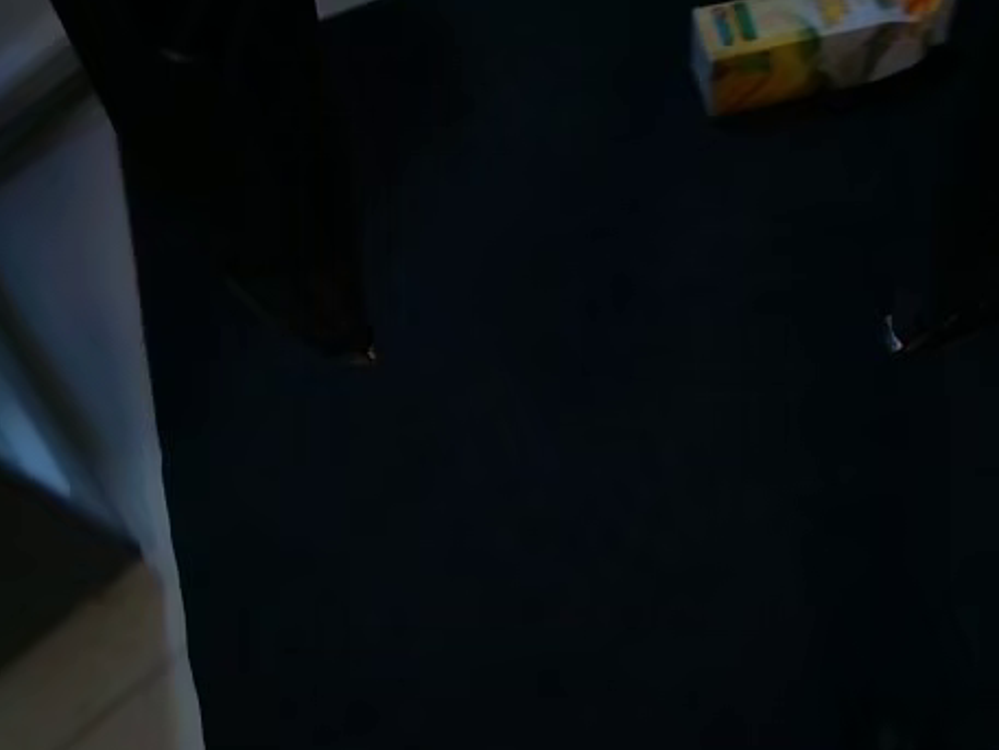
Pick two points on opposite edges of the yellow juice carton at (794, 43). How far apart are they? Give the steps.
True span ≈ 21.5 cm
Opposite edges: (693, 65), (952, 10)
Apparent span = √((952 - 693)² + (65 - 10)²) = 265 px
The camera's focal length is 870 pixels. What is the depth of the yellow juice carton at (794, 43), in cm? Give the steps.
Depth = focal length · true span / apparent span = 870 · 21.5 / 265 = 70.6 cm
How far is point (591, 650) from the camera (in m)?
0.645
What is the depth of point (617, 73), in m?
0.880
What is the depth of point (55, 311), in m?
0.851
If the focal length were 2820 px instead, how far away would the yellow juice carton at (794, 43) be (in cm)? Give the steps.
Depth = focal length · true span / apparent span = 2820 · 21.5 / 265 = 228.8 cm
